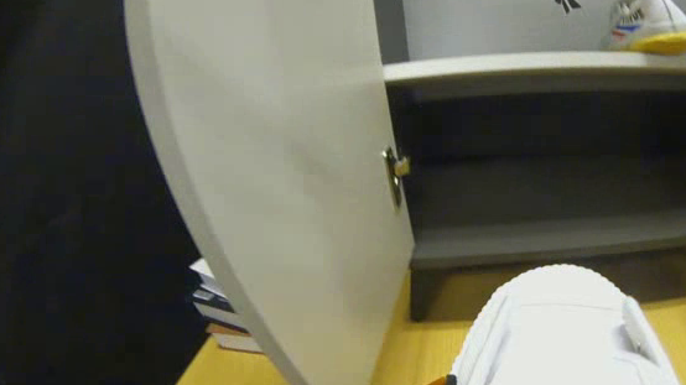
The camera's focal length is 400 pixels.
Q1. please estimate depth for the cabinet at x=556, y=68
No need to be exact.
A1. 0.28 m

Q2. Who's closer to the camera, the spot at x=328, y=359 or the spot at x=675, y=263?
A2. the spot at x=328, y=359

Q3. Can you tell me whether the spot at x=494, y=183 or the spot at x=223, y=116 is closer to the camera?
A3. the spot at x=223, y=116

Q4. Which is the closer of the two, the spot at x=505, y=14 or the spot at x=650, y=42?
A4. the spot at x=650, y=42

Q5. Please tell me the depth of the spot at x=374, y=268 as seen from the camera. No need to be exact.
A5. 0.29 m

Q6. Can you estimate how far the spot at x=505, y=14 is from the cabinet at x=556, y=68? No need to be exact.
A6. 0.26 m

Q7. distance from the spot at x=328, y=359 to the spot at x=374, y=268? No need to be exact.
A7. 0.10 m

